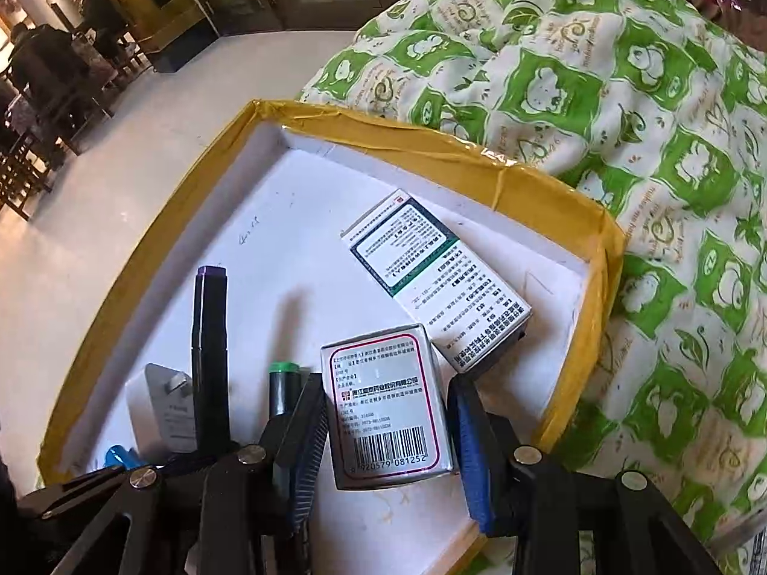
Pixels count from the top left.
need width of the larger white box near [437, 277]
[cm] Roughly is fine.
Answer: roughly 3 cm
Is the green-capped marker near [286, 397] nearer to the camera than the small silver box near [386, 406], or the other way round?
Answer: Going with the small silver box.
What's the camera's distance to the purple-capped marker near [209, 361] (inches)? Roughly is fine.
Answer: I'd estimate 6 in.
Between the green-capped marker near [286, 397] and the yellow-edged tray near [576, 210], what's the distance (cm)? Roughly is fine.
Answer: 14 cm
